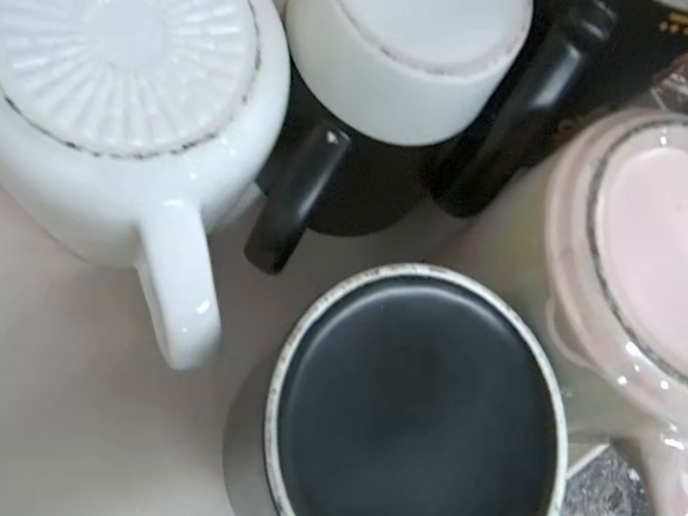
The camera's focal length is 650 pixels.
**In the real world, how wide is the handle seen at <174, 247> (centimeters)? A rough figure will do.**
Approx. 2 centimeters

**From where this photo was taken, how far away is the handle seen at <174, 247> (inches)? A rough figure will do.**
Approx. 7 inches

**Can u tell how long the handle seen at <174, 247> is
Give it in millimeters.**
Approx. 43 millimeters

